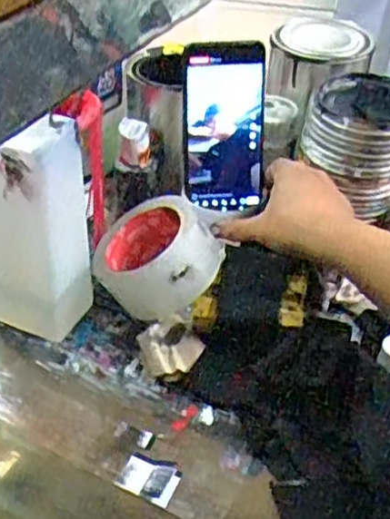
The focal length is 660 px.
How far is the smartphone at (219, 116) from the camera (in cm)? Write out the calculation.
Opposite edges: (224, 42), (224, 212)
Physical span across the view ≈ 16.1 cm
Span in the image = 212 - 42 = 170 px
Distance = focal length × physical span / span in the image = 660 × 16.1 / 170 = 62.5 cm
